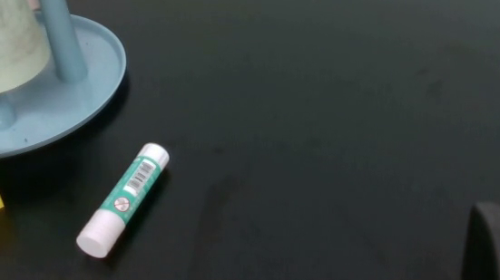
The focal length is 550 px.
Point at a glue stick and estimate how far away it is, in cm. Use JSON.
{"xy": [103, 228], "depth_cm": 28.1}
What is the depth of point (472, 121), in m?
0.38
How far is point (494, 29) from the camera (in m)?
0.47
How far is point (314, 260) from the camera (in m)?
0.29
